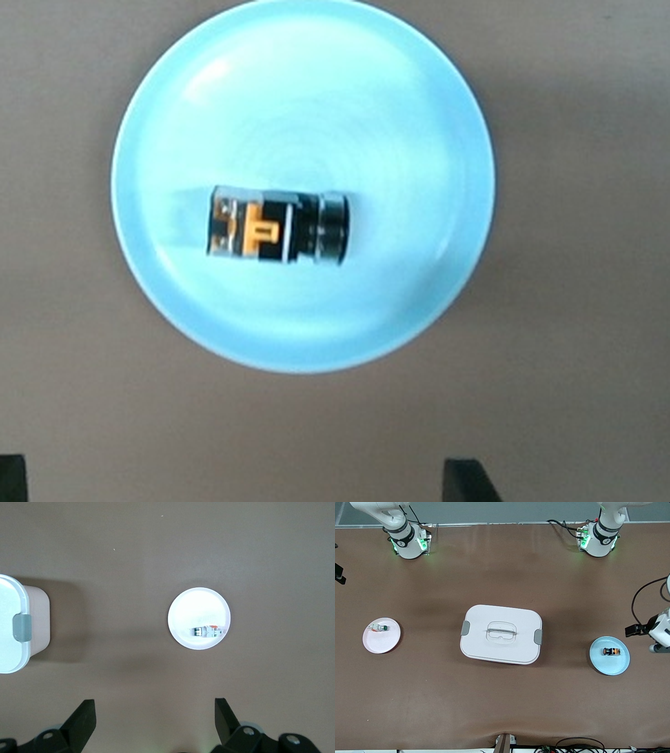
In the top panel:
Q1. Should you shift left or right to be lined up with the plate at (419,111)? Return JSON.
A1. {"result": "right"}

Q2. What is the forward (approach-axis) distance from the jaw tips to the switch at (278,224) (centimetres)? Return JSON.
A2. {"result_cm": 16.8}

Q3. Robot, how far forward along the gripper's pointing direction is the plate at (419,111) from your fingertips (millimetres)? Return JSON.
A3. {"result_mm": 192}

